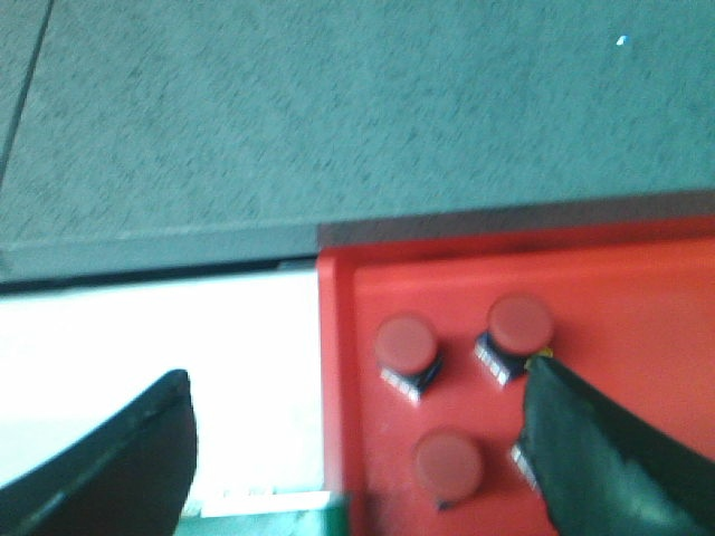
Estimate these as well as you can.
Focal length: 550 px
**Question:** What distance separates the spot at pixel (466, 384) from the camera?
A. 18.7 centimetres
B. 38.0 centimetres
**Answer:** B

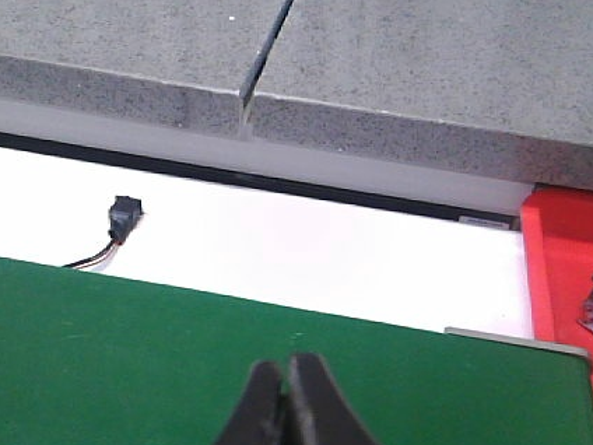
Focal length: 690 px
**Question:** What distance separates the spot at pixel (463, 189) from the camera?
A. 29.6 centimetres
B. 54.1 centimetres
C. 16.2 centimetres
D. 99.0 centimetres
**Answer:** B

